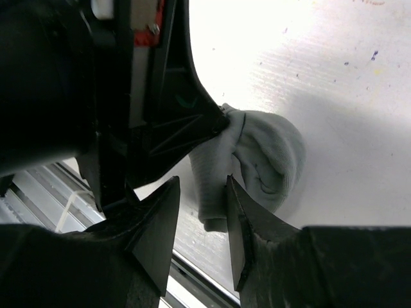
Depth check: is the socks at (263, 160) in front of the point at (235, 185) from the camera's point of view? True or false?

false

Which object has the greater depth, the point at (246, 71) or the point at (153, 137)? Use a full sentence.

Between the point at (246, 71) and the point at (153, 137), the object deeper in the scene is the point at (246, 71).

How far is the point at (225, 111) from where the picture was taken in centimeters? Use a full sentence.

The camera sees the point at (225, 111) at a depth of 17.9 cm.

